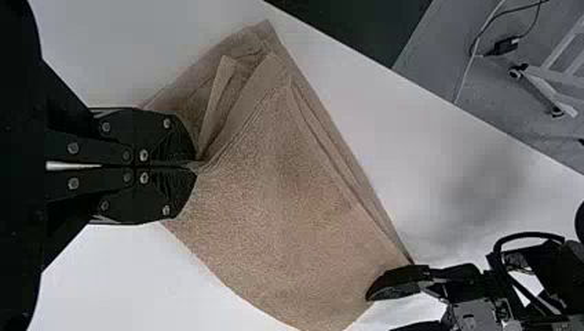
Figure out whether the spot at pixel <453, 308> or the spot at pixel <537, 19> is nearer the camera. the spot at pixel <453, 308>
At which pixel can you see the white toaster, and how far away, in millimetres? The camera can't see the white toaster from here.
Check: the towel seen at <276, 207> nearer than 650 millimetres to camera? yes
